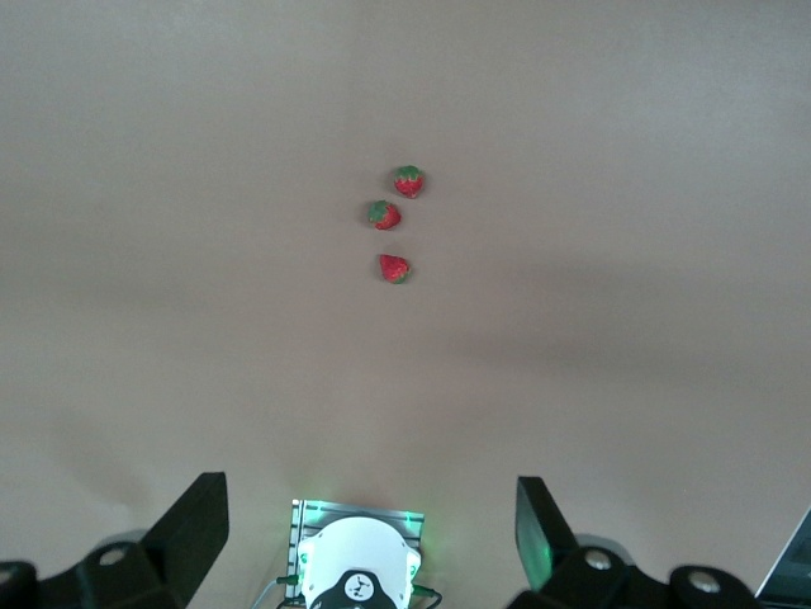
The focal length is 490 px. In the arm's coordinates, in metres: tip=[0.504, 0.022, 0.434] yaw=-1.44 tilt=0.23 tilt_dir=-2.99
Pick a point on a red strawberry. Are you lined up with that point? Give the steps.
Red strawberry: at (384, 215)
Going straight down, the gripper lands at: (393, 229)
Gap right in the image ≈ -0.009 m
Gap up in the image ≈ 0.020 m
Image right, in the arm's axes = (cos(yaw), sin(yaw)) = (cos(-1.44), sin(-1.44)) = (0.130, -0.991)
Image up, in the arm's axes = (-sin(yaw), cos(yaw)) = (0.991, 0.130)
Move = gap right · image right + gap up · image up = -0.009 · (0.130, -0.991) + 0.020 · (0.991, 0.130) = (0.019, 0.012) m
New position = tip + move = (0.504, 0.022) + (0.019, 0.012) = (0.523, 0.034) m
Distance to move = √(0.019² + 0.012²) = 0.022 m
Lined up (within 0.02 m)? 0.022 ≥ 0.02, so no
